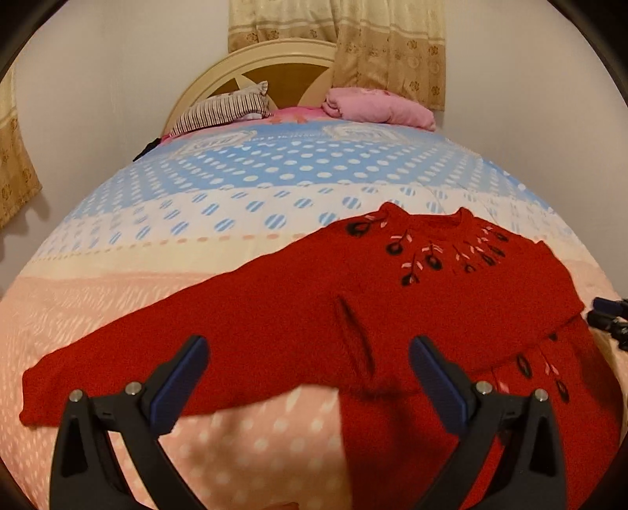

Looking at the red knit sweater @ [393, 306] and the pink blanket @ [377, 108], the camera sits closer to the red knit sweater.
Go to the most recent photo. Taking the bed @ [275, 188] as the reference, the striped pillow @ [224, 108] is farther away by 69.5cm.
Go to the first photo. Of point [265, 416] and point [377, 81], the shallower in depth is point [265, 416].
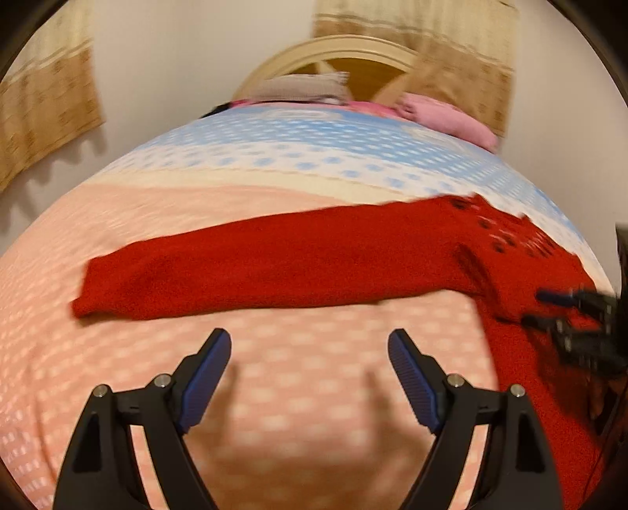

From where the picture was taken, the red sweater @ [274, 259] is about 21.0cm away.
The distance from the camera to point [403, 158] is 47.5cm.
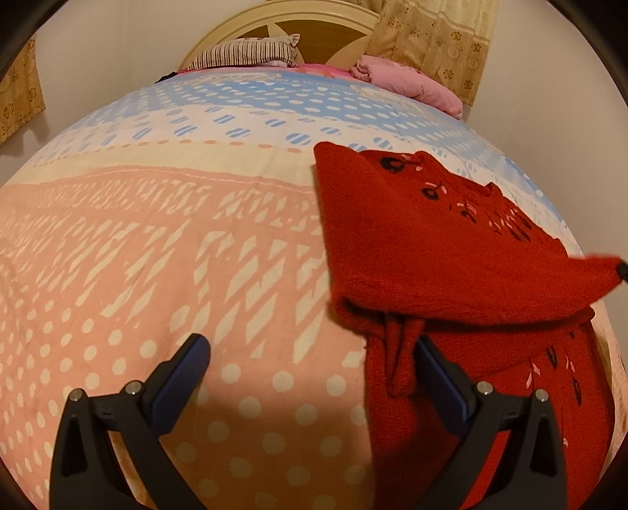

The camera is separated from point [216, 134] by 23.7cm.
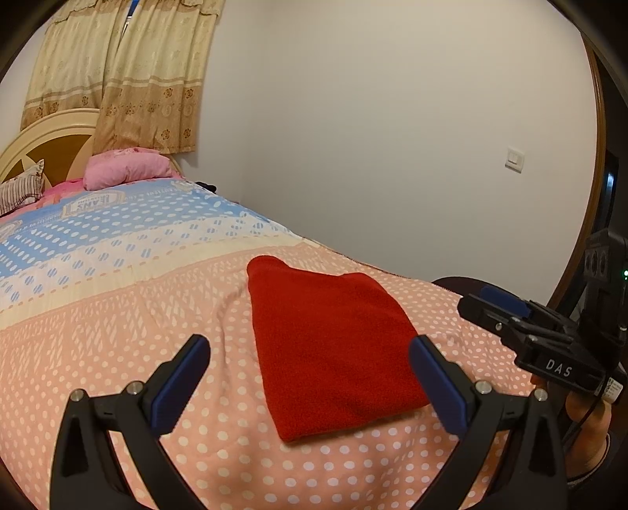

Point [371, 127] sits 115.7cm from the camera.
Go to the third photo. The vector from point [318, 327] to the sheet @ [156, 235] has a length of 12.2cm.
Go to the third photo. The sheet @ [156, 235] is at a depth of 13.9cm.
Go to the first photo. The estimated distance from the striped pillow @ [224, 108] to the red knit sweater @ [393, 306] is 141.7cm.
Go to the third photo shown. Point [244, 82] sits 52.4cm from the camera.
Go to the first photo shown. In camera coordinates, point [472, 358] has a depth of 15.6cm.
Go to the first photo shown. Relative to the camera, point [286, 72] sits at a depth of 116.9cm.
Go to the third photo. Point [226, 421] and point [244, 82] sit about 76.2cm from each other.
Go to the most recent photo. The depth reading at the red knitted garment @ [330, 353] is 23.4cm.
